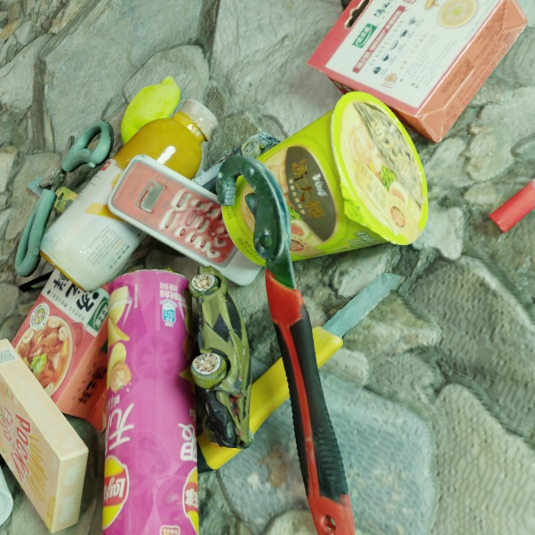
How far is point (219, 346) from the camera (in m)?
0.577
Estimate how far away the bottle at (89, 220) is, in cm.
70.8
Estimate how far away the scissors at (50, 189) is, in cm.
81.8
